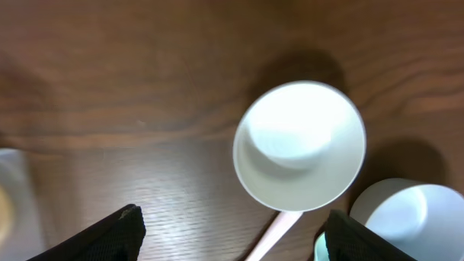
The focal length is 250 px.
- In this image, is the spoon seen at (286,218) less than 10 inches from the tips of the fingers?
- Yep.
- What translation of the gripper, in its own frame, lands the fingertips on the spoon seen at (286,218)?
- 2.5 inches to the right, 5.2 inches down, 5.8 inches forward.
